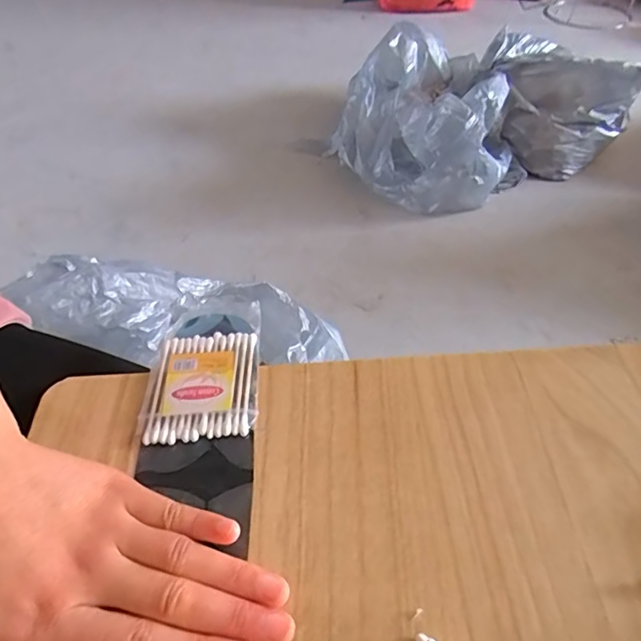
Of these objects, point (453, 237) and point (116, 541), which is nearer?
point (116, 541)

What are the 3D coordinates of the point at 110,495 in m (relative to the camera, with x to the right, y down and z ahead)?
(-0.098, 0.081, 0.233)

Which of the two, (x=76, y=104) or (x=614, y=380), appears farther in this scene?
(x=76, y=104)

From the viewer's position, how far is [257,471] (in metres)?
0.265

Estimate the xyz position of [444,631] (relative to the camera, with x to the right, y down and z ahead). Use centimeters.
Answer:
(5.3, 13.3, 21.5)

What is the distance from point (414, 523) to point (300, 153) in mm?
1447

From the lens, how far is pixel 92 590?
0.209 meters

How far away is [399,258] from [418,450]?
0.863 metres

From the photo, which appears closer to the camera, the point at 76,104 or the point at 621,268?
the point at 621,268

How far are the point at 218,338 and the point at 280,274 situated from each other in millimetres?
786

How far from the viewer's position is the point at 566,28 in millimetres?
2023

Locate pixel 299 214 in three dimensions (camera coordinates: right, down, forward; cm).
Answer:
(-5.4, -27.3, 129.3)

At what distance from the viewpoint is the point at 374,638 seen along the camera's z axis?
213 millimetres

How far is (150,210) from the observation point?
1357mm

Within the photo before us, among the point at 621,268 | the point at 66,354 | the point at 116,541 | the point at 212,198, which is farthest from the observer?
the point at 212,198

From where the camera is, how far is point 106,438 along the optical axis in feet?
0.917

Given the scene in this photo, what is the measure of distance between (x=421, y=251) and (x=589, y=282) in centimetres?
36.6

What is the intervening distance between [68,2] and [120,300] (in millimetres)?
1942

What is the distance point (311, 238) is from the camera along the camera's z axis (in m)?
1.210

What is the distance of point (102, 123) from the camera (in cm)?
175.9

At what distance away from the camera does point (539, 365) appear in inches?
12.12

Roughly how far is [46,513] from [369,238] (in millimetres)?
1007

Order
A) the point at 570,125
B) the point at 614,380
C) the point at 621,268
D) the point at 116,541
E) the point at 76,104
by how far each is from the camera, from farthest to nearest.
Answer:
1. the point at 76,104
2. the point at 570,125
3. the point at 621,268
4. the point at 614,380
5. the point at 116,541
